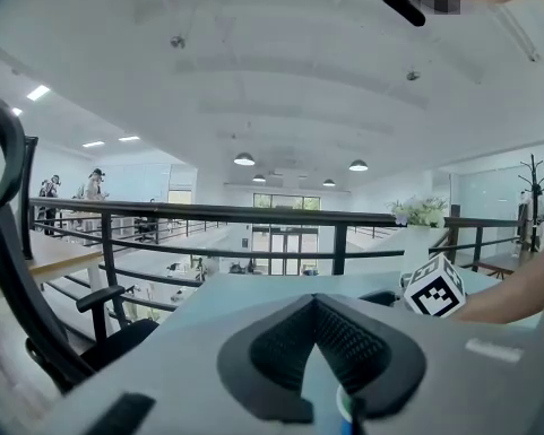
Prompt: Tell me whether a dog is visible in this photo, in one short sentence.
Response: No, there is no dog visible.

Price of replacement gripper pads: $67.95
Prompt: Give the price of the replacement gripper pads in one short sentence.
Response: The replacement gripper pads cost $67.95.

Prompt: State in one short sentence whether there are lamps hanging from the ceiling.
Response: Yes, lamps are hanging from the ceiling.

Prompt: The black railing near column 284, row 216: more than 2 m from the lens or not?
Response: no

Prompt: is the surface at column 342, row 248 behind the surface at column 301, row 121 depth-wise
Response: no

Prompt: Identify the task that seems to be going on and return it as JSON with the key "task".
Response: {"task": "using a gripper to handle a small object at a table"}

